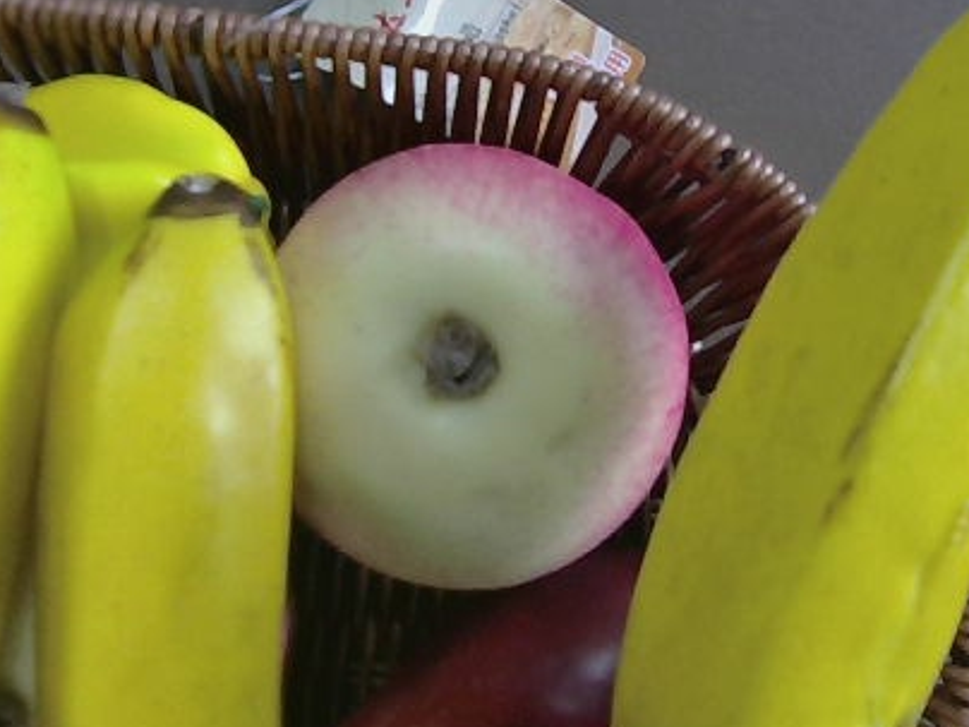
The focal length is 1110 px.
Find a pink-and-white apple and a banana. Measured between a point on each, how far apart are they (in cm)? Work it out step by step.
Pink-and-white apple: at (492, 327), depth ≈ 17.7 cm
Banana: at (855, 452), depth ≈ 11.1 cm
Difference in the image plane ≈ 4.6 cm
Depth difference = 17.7 - 11.1 = 6.6 cm
Straight-line distance = √(difference in the image plane² + depth difference²) = √(4.6² + 6.6²) = 8.0 cm
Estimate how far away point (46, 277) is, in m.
0.16
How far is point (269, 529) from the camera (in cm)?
16.0
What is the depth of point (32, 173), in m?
0.16
